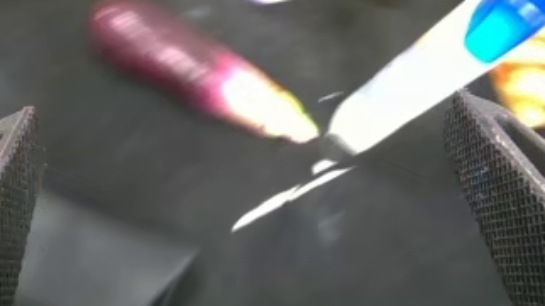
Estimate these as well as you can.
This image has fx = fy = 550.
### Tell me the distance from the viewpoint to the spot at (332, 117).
42.1 centimeters

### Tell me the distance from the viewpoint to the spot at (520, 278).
10.3 centimeters

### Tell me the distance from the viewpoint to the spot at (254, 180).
37.0 centimeters

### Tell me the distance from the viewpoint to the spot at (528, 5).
28.5 centimeters

